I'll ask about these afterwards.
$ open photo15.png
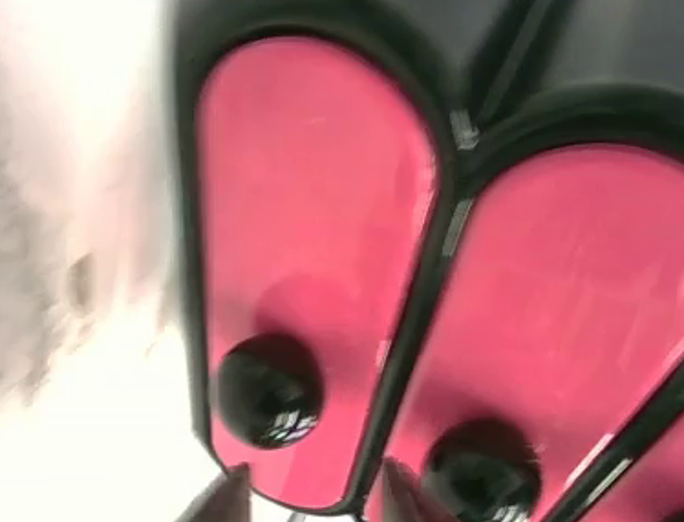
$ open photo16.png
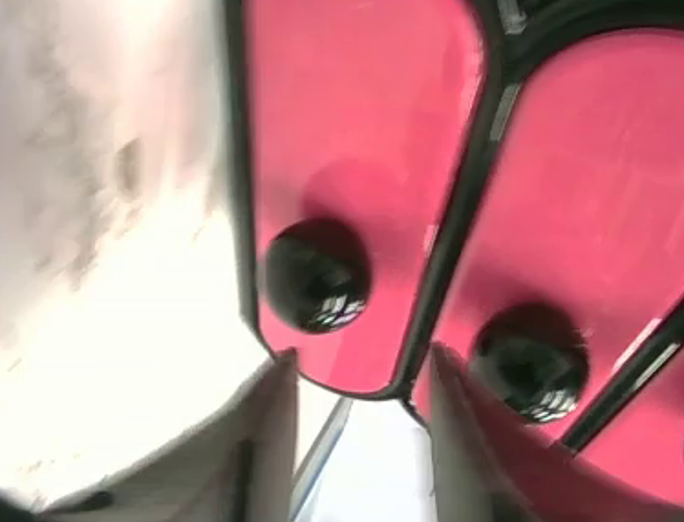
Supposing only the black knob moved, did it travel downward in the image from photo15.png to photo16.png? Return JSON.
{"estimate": "no"}
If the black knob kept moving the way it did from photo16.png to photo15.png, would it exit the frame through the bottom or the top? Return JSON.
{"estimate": "the bottom"}
